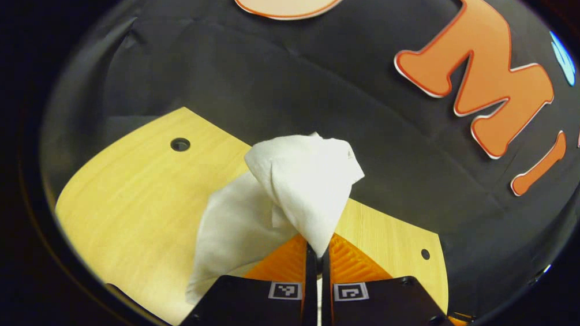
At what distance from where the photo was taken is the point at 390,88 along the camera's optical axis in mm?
280

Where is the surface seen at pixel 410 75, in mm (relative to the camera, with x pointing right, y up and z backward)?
(208, 177, -240)

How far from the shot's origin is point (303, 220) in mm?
112

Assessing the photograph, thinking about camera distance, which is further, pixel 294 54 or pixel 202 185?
pixel 202 185

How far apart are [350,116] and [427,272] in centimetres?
59.9

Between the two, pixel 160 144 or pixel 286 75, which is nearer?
pixel 286 75

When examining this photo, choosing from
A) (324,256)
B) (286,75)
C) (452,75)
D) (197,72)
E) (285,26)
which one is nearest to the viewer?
(324,256)

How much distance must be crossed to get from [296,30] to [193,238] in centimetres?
49.5

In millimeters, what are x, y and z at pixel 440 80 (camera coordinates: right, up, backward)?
(264, 168, -216)

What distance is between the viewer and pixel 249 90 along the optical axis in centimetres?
41.6

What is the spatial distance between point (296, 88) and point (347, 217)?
1.328 ft

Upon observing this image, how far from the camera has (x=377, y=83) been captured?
0.933ft

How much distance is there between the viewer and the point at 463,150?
0.280 meters

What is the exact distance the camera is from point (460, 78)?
0.191 m

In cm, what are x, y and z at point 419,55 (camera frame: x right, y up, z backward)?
(21.3, 21.1, -20.5)

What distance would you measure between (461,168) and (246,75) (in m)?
0.592

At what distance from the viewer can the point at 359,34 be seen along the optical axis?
0.234 meters

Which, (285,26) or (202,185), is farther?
(202,185)

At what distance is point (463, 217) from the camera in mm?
401

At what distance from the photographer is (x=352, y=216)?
494 millimetres

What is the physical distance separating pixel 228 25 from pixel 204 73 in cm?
16.7

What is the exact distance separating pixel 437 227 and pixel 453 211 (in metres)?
0.127

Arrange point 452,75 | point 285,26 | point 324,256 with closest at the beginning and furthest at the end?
point 324,256 < point 452,75 < point 285,26
